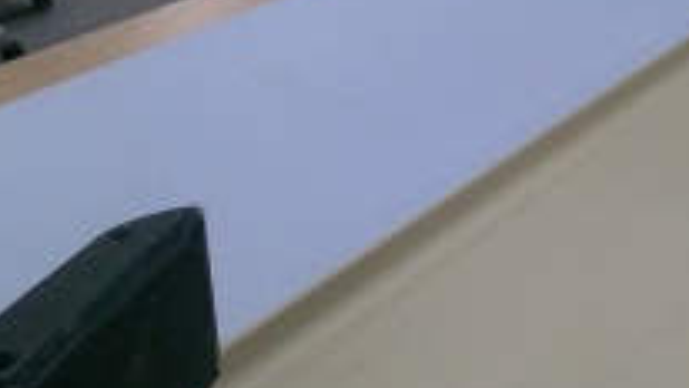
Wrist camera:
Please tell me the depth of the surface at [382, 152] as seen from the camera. 0.308 m.
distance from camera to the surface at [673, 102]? 0.302 m.
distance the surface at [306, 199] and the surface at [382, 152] 0.040 m.
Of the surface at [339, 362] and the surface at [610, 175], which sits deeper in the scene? The surface at [610, 175].
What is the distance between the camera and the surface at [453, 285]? 0.240 m.
